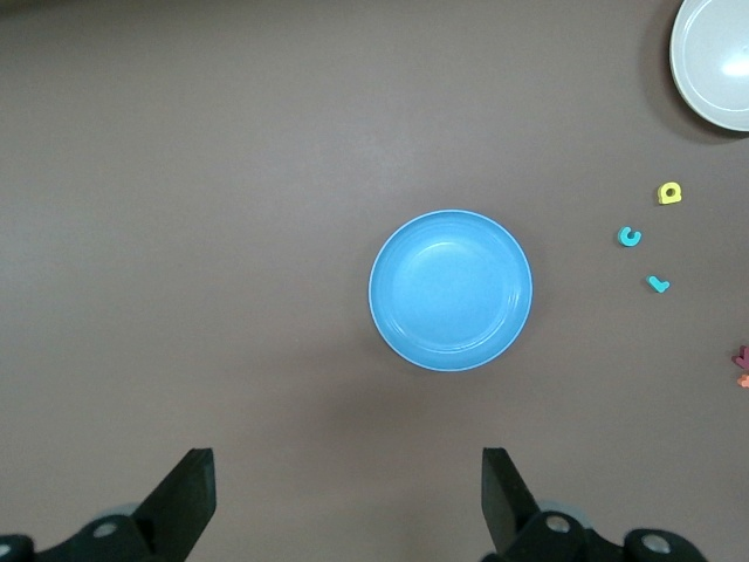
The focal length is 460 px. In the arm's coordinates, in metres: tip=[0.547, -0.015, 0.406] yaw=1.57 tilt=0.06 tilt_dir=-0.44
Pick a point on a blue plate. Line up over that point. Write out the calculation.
Blue plate: at (451, 286)
Going straight down, the gripper lands at: (378, 289)
Gap right in the picture ≈ 0.090 m
Gap up in the picture ≈ 0.001 m
Picture right, in the arm's axes = (cos(yaw), sin(yaw)) = (cos(1.57), sin(1.57)) = (0.001, 1.000)
Picture up, in the arm's axes = (-sin(yaw), cos(yaw)) = (-1.000, 0.001)
Move = gap right * picture right + gap up * picture up = 0.090 * (0.001, 1.000) + 0.001 * (-1.000, 0.001) = (-0.001, 0.090) m
Target = tip + move = (0.547, -0.015) + (-0.001, 0.090) = (0.546, 0.075) m
Distance to move = sqrt((-0.001)^2 + 0.090^2) = 0.090 m
Already lined up (within 0.02 m)? 0.090 >= 0.02, so no
